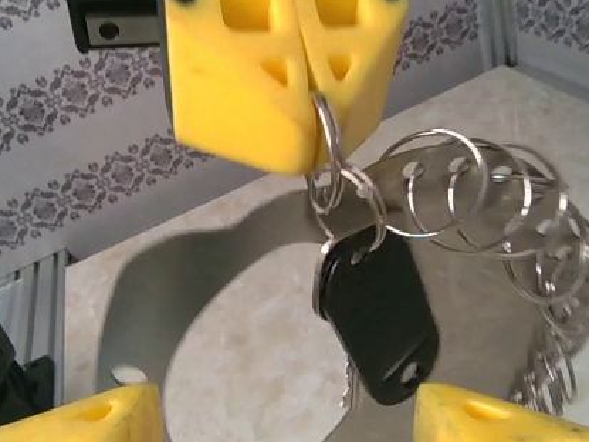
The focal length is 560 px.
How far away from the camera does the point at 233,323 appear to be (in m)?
0.592

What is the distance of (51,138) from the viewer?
2.377ft

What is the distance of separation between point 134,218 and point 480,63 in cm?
59.1

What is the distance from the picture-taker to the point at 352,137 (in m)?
0.115

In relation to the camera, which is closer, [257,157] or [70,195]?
[257,157]

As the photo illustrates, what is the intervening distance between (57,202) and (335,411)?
1.656 ft

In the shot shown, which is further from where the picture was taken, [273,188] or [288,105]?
[273,188]

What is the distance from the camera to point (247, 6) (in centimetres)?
11.0

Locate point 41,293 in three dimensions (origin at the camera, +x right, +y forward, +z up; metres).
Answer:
(-0.338, 0.742, -0.097)

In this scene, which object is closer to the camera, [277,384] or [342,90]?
[342,90]

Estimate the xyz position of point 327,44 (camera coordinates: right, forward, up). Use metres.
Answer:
(0.006, 0.107, 0.034)

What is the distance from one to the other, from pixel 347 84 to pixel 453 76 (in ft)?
2.739

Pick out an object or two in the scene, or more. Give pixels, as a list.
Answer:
- small split ring (327, 159)
- key (379, 316)
- keyring (151, 280)

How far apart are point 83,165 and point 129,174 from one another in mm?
64

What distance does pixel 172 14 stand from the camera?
104mm

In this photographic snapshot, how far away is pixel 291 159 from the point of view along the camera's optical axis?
0.353 feet

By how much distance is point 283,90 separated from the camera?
0.103m

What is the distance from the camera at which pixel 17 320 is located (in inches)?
27.86
